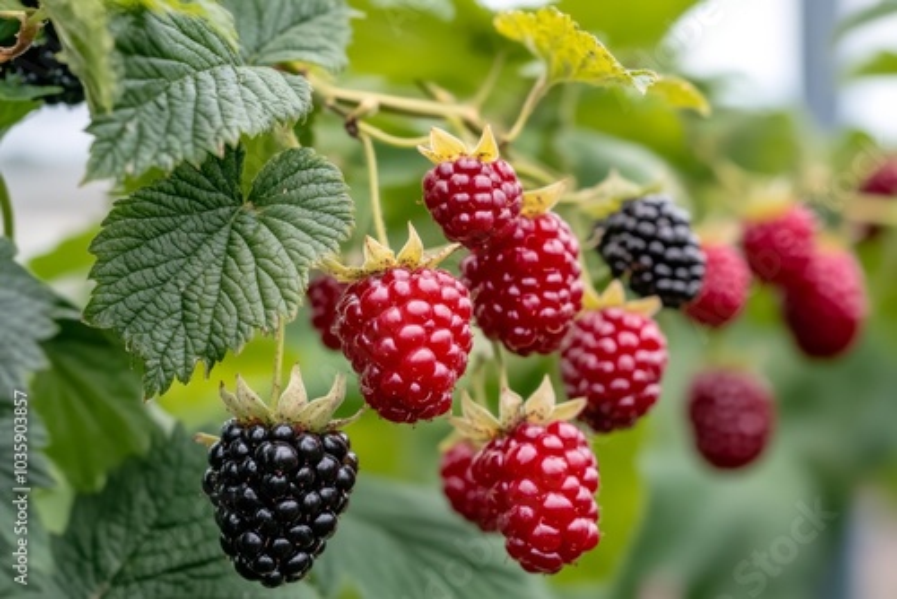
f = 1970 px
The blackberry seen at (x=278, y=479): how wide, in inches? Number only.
0.8
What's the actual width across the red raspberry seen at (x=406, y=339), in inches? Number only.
0.7
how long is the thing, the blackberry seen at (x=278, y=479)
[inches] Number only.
1.3
